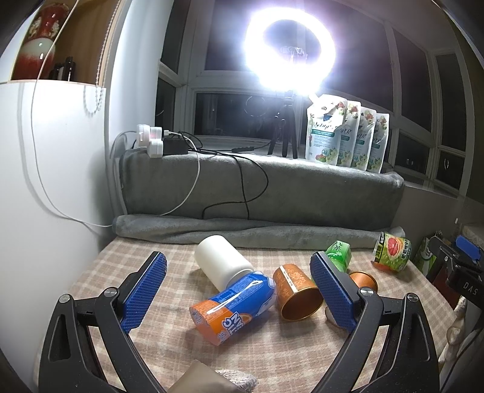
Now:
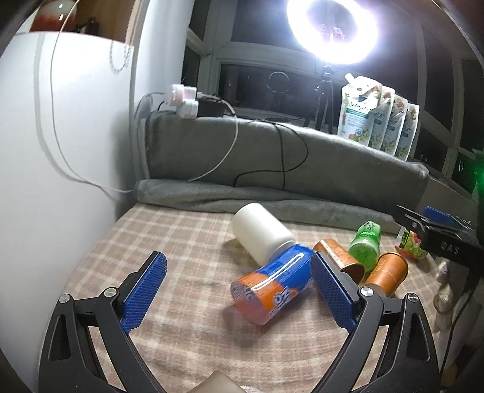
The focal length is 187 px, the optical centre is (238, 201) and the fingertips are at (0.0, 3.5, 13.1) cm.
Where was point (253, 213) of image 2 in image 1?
[211, 245]
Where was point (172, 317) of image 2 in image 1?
[141, 337]
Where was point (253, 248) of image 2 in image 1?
[213, 277]
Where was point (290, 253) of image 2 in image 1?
[243, 281]
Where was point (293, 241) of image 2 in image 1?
[250, 269]
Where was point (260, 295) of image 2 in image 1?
[208, 319]
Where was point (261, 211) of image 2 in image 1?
[220, 242]
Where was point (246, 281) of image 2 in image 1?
[197, 307]
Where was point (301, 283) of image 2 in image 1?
[254, 308]
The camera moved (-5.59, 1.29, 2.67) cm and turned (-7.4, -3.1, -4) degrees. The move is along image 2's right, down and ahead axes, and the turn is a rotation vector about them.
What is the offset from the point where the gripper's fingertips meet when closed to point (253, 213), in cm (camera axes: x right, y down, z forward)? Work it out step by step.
In image 1: (211, 245)
Lens distortion: small
Corrected for the turn = (211, 245) rotated by (7.4, 3.1, 4) degrees = (220, 218)
Parallax in x = 220 - 253 = -33 px
Pixels from centre = 220 - 238 = -18 px
Depth = (focal length * move right - pixels from centre * move ahead) / parallax = (187 * (-5.59) - (-18) * 2.67) / (-33) = (-1045.33 - (-48.06)) / (-33) = -997.27 / (-33) = 30.2 cm
Right of the camera ≈ 2.4 cm
Down from the camera ≈ 2.1 cm
From the fingertips = (right, down, depth) - fingertips = (2.4, 2.1, 30.2) - (0.0, 3.5, 13.1) = (2.4, -1.4, 17.1) cm
Would the fingertips close on that exact spot? no
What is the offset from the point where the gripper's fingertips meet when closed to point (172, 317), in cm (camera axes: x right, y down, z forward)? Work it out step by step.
In image 1: (141, 337)
Lens distortion: too large to triangulate
Depth by eye ≈ 18.8 cm
Right of the camera ≈ -8.2 cm
Down from the camera ≈ 14.4 cm
From the fingertips = (right, down, depth) - fingertips = (-8.2, 14.4, 18.8) - (0.0, 3.5, 13.1) = (-8.2, 10.9, 5.7) cm
Would the fingertips close on that exact spot? no
